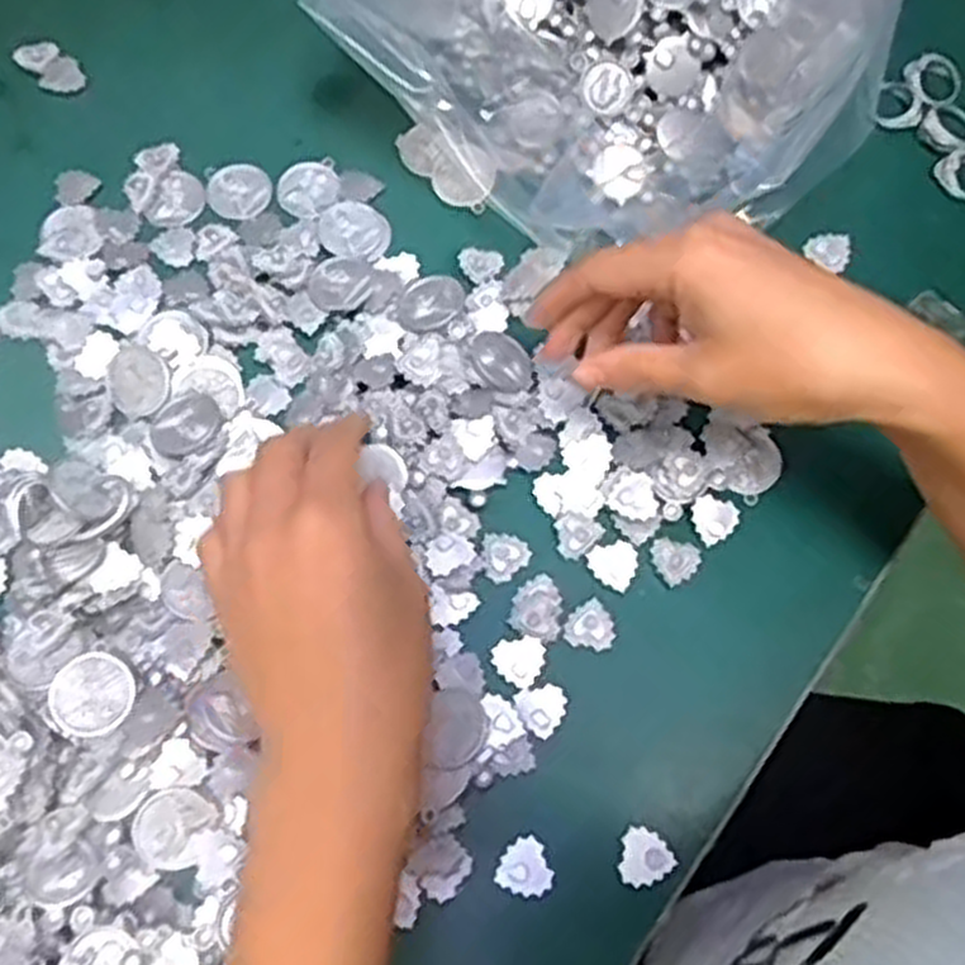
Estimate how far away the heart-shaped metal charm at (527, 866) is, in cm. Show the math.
Opposite edges: (529, 834), (529, 898)
Actual size ≈ 2.3 cm
Apparent size = 898 - 834 = 64 px
Focal length ≈ 1010 px
Depth = focal length · actual size / apparent size = 1010 · 2.3 / 64 = 36.3 cm
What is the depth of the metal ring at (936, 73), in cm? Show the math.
Opposite edges: (903, 77), (961, 77)
Actual size ≈ 2.8 cm
Apparent size = 961 - 903 = 58 px
Depth = focal length · actual size / apparent size = 1010 · 2.8 / 58 = 48.8 cm
